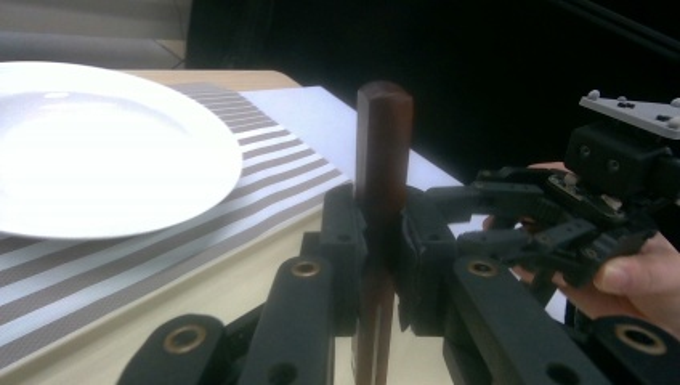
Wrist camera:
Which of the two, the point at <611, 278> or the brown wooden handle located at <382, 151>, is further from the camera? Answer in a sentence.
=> The point at <611, 278> is the farther one.
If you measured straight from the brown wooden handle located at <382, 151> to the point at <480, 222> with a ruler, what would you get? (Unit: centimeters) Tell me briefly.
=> ~44.1 cm
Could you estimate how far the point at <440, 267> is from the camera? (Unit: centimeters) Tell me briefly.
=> 7.0 cm, roughly.
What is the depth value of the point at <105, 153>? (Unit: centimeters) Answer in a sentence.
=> I'd estimate 28.8 cm.
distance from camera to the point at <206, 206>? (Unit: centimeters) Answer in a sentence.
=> The camera is 24.9 cm from the point at <206, 206>.
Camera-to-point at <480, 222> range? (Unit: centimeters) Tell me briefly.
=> Somewhere near 47.6 cm.
